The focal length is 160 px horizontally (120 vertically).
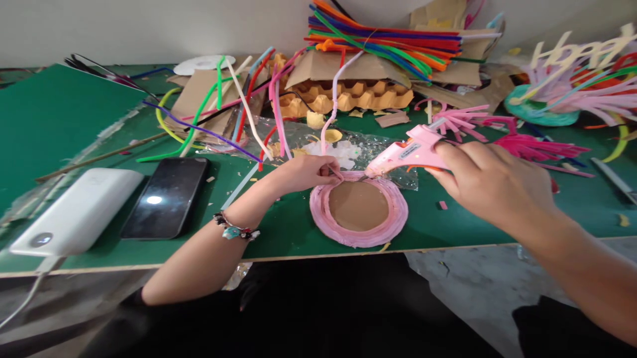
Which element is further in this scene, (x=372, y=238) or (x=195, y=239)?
(x=372, y=238)

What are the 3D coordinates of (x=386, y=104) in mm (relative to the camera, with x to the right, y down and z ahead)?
(155, -207, 333)

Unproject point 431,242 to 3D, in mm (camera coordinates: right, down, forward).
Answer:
(166, 119, 221)

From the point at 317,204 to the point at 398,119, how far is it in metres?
0.30

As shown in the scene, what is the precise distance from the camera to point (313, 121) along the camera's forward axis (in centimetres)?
29.2

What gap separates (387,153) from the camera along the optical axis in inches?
7.86

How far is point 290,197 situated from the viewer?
248mm

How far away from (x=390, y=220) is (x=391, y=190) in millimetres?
62

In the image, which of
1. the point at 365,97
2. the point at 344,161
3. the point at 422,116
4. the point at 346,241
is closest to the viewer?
the point at 346,241

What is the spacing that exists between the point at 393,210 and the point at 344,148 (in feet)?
0.54

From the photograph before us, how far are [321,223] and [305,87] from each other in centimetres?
38.6

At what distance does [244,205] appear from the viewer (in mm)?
171

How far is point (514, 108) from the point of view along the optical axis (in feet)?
1.14

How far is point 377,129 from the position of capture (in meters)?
0.33

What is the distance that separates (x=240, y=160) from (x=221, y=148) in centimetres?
5.0

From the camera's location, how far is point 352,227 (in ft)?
0.71

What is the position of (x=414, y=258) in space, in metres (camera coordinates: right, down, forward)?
(0.534, 0.565, 0.833)

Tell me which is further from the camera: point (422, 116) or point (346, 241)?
point (422, 116)

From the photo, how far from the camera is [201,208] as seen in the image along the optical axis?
0.772 ft

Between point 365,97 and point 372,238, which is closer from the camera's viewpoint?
point 372,238

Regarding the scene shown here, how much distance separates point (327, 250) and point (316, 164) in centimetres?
15.6

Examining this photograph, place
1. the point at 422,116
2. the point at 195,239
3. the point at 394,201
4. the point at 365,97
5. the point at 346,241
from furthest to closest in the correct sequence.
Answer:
the point at 422,116
the point at 365,97
the point at 394,201
the point at 346,241
the point at 195,239

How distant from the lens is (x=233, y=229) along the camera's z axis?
6.35 inches
